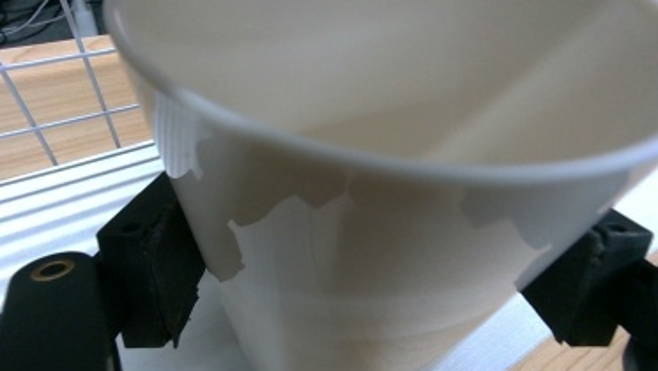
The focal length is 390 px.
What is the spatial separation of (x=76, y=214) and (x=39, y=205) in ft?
0.051

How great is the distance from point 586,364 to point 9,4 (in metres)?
2.156

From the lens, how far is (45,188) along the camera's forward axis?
15.1 centimetres

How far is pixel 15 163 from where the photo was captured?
0.566 feet

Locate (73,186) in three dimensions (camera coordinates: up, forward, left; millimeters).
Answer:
(0, 153, 103)

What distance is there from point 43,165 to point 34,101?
2.25 inches

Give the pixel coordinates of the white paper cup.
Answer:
[393, 200]

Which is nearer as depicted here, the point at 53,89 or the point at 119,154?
the point at 119,154

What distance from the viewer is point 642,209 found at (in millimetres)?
182

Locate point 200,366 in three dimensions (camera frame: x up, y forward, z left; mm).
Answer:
(-55, 114, 39)

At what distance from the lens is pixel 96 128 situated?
19.5 centimetres

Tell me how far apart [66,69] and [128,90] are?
0.044 metres

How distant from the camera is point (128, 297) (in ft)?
0.237

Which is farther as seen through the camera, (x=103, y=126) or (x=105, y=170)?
(x=103, y=126)

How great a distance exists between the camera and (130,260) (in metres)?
0.069

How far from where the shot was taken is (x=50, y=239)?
13.5 cm

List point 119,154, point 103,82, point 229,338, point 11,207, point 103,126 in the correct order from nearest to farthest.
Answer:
1. point 229,338
2. point 11,207
3. point 119,154
4. point 103,126
5. point 103,82

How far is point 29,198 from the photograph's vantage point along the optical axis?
14.7cm
